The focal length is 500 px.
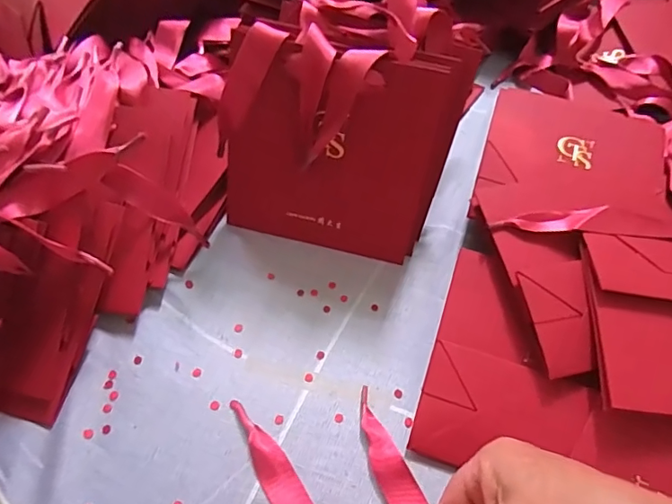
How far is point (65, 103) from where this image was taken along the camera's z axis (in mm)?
341

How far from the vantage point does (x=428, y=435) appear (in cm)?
29.3

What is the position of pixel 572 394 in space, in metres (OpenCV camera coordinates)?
(0.145, 0.088, 0.297)

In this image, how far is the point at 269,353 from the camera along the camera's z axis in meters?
0.330

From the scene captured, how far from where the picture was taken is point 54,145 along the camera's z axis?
0.316 m

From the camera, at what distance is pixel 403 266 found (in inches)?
14.78

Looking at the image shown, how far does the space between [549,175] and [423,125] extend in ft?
0.390

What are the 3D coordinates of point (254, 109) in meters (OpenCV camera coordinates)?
(-0.053, -0.092, 0.334)

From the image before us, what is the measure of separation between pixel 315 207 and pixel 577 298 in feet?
0.616

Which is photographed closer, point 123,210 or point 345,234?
point 123,210

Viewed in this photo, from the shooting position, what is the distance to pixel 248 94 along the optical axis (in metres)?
0.330

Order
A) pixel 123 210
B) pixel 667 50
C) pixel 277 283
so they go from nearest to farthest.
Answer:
1. pixel 123 210
2. pixel 277 283
3. pixel 667 50

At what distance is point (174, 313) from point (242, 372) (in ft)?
0.216

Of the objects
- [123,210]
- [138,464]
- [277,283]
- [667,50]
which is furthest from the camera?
[667,50]

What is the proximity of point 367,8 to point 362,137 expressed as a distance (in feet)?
0.308

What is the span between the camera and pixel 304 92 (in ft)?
1.043

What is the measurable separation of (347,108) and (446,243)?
0.136 meters

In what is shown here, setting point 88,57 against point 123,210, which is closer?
point 123,210

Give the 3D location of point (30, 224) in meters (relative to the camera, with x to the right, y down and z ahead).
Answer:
(-0.175, -0.015, 0.296)

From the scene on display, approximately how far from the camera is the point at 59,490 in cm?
27.9

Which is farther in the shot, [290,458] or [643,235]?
[643,235]

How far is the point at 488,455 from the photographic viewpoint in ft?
0.766

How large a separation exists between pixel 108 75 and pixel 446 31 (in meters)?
0.233
